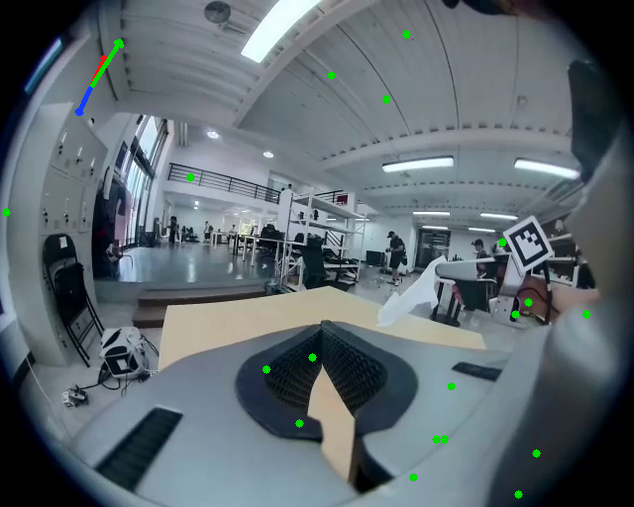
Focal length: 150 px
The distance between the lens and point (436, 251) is 4.72 meters.
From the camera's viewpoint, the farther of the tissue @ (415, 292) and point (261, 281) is point (261, 281).
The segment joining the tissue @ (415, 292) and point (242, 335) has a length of 0.50 meters.
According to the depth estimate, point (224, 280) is 2.10 meters from the camera.
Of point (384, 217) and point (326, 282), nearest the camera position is point (326, 282).
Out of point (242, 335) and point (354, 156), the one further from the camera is point (354, 156).
